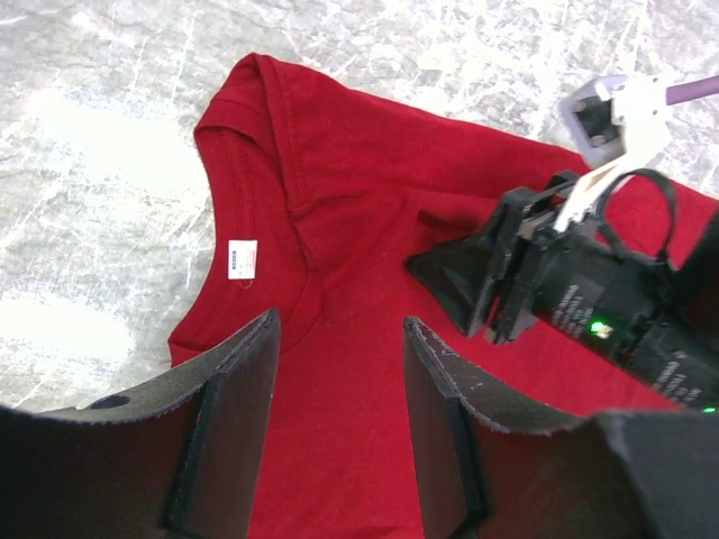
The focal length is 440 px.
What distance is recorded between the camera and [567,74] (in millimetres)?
397

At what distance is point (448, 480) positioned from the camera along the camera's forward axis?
0.075m

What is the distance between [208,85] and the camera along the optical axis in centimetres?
28.2

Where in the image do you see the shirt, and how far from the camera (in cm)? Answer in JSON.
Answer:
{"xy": [337, 168], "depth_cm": 31.5}

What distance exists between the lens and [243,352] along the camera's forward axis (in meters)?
0.105

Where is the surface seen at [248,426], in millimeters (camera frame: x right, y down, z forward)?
(-28, 39, 111)

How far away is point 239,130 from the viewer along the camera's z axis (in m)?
0.280

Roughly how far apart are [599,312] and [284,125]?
221 millimetres

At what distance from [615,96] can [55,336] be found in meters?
0.330

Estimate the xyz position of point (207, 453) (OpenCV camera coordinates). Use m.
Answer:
(-0.028, 0.034, 0.081)

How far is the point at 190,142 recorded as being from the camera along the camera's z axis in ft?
0.924

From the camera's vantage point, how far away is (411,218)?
0.343 meters

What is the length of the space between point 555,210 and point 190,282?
22.8 cm

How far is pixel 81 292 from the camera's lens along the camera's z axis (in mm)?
267

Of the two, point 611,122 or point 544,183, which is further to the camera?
point 544,183

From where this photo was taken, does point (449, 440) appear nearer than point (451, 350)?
Yes

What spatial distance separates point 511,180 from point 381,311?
0.161 m

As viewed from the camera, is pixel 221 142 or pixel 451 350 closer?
pixel 451 350
